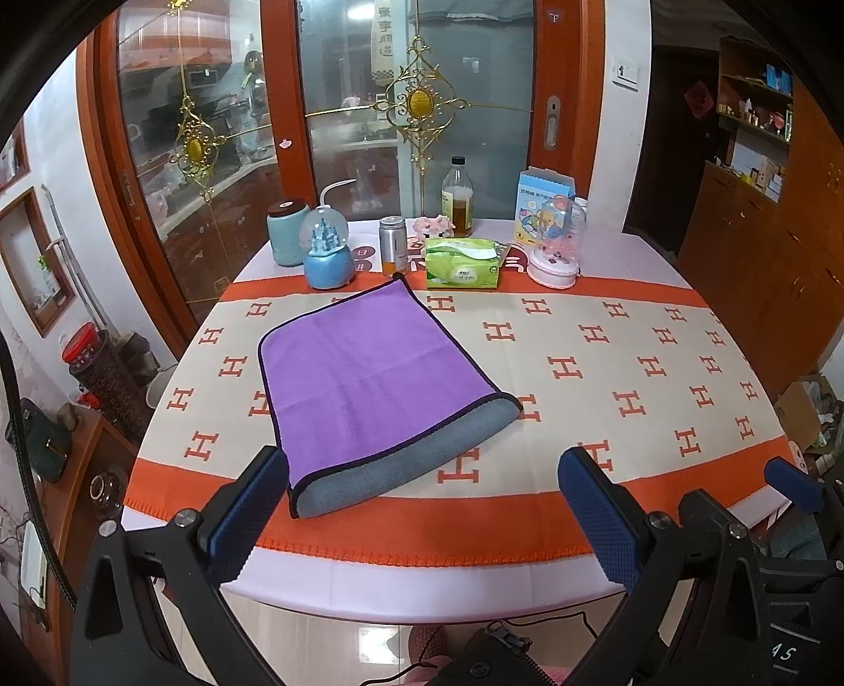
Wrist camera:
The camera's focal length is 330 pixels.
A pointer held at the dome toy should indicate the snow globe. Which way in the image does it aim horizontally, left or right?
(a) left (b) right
a

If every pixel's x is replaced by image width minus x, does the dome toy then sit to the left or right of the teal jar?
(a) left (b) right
a

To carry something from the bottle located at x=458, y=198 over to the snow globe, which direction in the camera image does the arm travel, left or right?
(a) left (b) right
a

